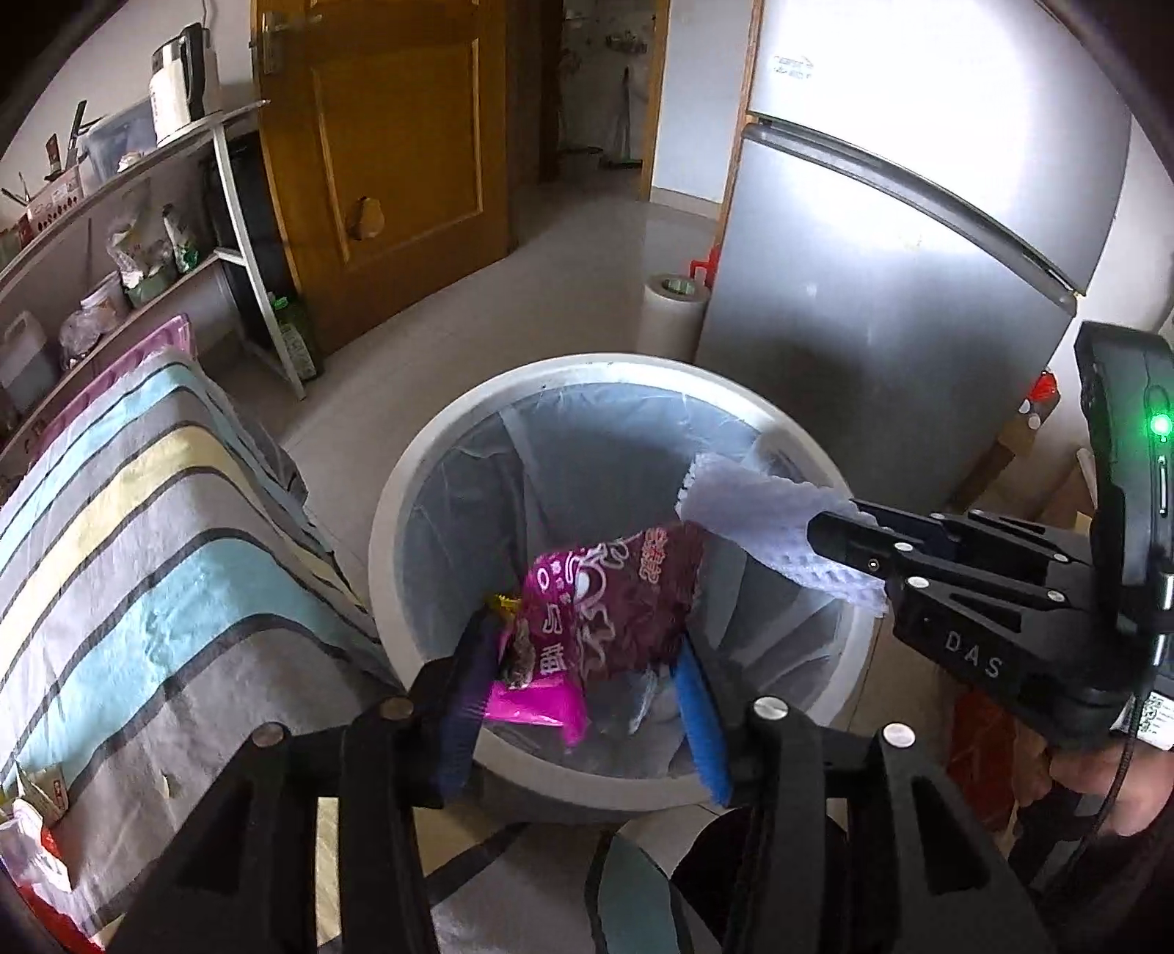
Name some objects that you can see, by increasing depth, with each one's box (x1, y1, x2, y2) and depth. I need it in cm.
red plastic wrapper: [571, 522, 704, 682], 9.4 cm
white trash can: [368, 354, 875, 813], 28.4 cm
white tape roll: [636, 274, 710, 363], 76.8 cm
green bottle: [271, 296, 324, 382], 85.0 cm

